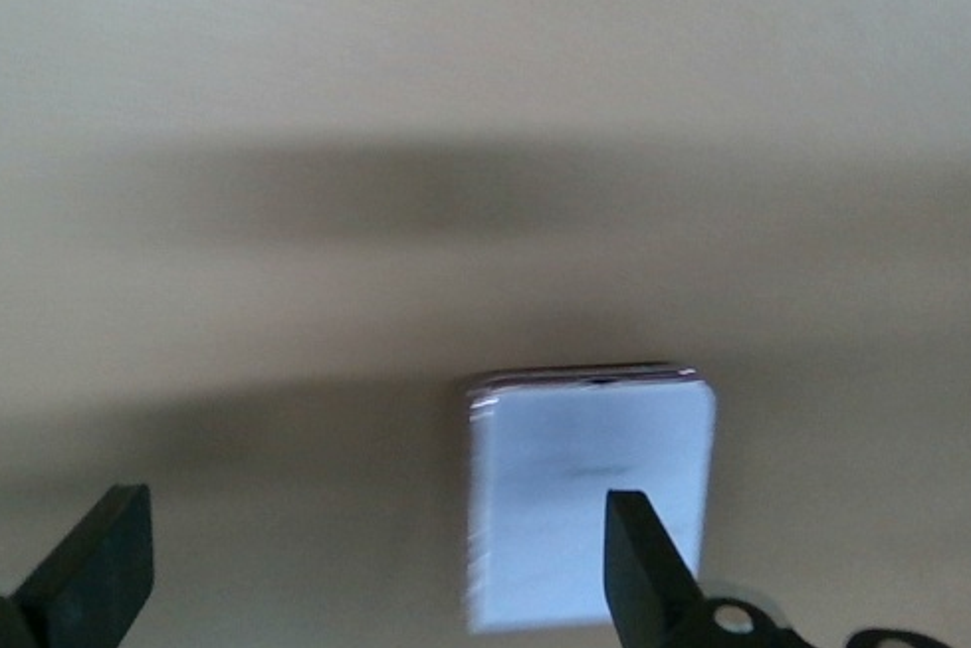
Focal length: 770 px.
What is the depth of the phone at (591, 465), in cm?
24.7
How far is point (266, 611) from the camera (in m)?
0.248
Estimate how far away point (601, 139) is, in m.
0.231
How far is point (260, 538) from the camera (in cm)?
24.1
